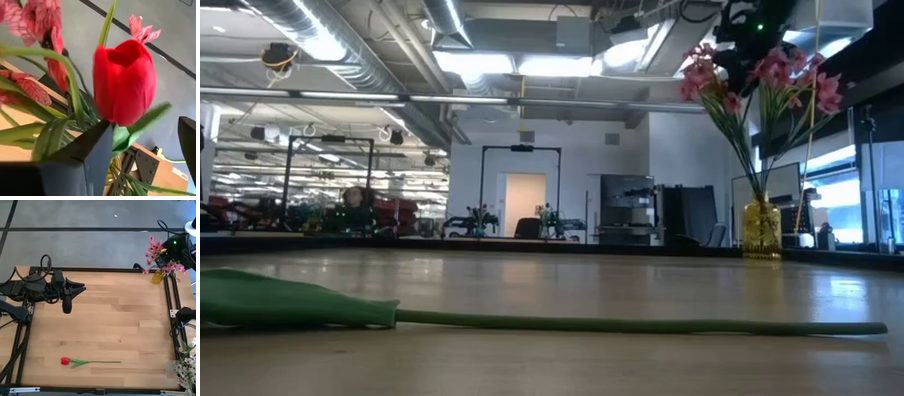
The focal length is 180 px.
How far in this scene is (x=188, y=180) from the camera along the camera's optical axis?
414mm

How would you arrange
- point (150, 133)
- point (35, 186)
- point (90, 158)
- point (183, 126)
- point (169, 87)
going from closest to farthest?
point (35, 186)
point (90, 158)
point (183, 126)
point (150, 133)
point (169, 87)

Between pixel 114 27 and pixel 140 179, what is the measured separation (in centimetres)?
158.2

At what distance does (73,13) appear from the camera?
164.4cm

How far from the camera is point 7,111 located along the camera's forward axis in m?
0.38

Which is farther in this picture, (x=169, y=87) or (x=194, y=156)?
(x=169, y=87)

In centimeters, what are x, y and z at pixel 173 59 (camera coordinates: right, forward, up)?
(77.5, 172.7, 39.6)

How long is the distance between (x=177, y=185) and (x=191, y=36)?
2.03 m

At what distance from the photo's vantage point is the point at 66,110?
40.3 cm

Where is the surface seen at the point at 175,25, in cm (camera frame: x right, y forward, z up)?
(89.7, 194.8, 85.1)

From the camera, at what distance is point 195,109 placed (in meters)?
1.55

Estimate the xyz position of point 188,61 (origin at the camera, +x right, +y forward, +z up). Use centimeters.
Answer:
(96.3, 177.1, 39.5)

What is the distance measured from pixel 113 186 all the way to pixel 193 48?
1992 mm

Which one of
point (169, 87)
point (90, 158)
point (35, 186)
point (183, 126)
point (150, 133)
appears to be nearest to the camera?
point (35, 186)

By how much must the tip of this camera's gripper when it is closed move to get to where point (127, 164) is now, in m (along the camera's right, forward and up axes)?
(0.035, 0.271, -0.125)

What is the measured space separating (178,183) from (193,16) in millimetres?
2368

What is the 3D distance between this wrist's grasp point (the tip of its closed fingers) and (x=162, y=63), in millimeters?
1707

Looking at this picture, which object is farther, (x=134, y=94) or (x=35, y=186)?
(x=134, y=94)

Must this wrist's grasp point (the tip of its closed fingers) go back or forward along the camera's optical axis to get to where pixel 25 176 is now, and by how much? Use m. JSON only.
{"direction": "back", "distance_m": 0.069}

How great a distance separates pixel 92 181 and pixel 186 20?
2.46 metres

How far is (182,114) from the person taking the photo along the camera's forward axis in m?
1.49

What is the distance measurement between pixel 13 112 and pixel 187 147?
36.6 cm

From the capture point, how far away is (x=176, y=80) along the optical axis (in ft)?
5.35

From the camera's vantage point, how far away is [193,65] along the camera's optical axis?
5.811 feet

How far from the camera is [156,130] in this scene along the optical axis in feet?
4.51

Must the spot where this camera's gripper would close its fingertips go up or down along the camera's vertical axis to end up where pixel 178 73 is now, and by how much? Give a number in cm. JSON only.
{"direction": "up", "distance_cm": 26.7}
